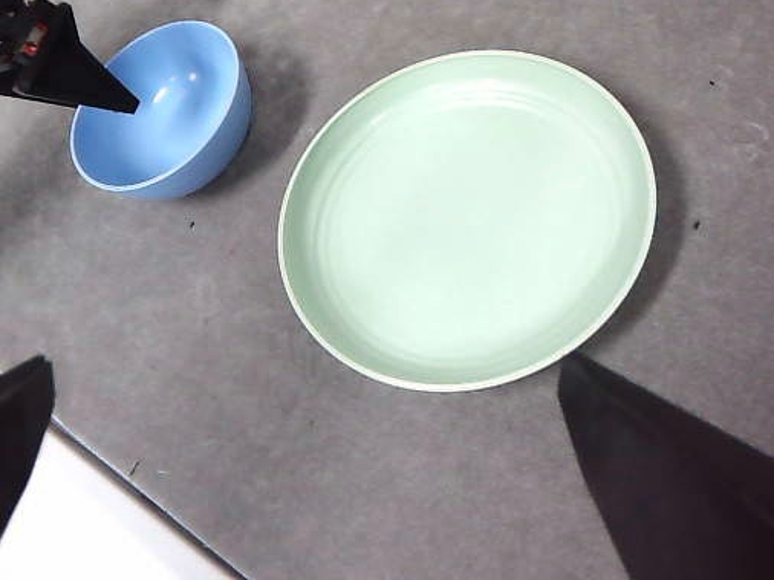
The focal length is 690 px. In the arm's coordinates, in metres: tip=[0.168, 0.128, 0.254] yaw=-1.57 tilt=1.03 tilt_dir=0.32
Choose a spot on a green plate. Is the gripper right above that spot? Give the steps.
Green plate: at (468, 208)
Going straight down, the gripper lands at: (556, 547)
Gap right in the image ≈ -0.012 m
Gap up in the image ≈ 0.170 m
Image right, in the arm's axes = (cos(yaw), sin(yaw)) = (cos(-1.57), sin(-1.57)) = (0.001, -1.000)
Image up, in the arm's axes = (-sin(yaw), cos(yaw)) = (1.000, 0.001)
Move = gap right * image right + gap up * image up = -0.012 * (0.001, -1.000) + 0.170 * (1.000, 0.001) = (0.170, 0.012) m
Goal = tip + move = (0.168, 0.128) + (0.170, 0.012) = (0.338, 0.140) m
Length of the move = sqrt(0.170^2 + 0.012^2) = 0.170 m
Lined up (within 0.02 m)? 0.170 >= 0.02, so no
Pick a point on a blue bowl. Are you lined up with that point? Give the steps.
Blue bowl: at (165, 150)
Going straight down, the gripper lands at: (556, 547)
Gap right in the image ≈ -0.222 m
Gap up in the image ≈ 0.271 m
Image right, in the arm's axes = (cos(yaw), sin(yaw)) = (cos(-1.57), sin(-1.57)) = (0.001, -1.000)
Image up, in the arm's axes = (-sin(yaw), cos(yaw)) = (1.000, 0.001)
Move = gap right * image right + gap up * image up = -0.222 * (0.001, -1.000) + 0.271 * (1.000, 0.001) = (0.271, 0.222) m
Goal = tip + move = (0.168, 0.128) + (0.271, 0.222) = (0.439, 0.350) m
Length of the move = sqrt(0.271^2 + 0.222^2) = 0.350 m
Lined up (within 0.02 m)? 0.350 >= 0.02, so no
